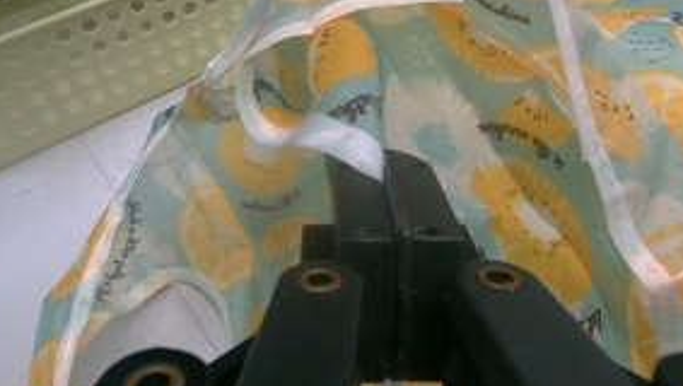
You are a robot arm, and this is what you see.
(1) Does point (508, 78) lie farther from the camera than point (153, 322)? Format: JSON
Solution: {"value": false}
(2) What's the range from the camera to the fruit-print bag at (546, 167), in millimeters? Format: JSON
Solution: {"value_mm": 165}
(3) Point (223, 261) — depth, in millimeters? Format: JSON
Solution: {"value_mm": 229}
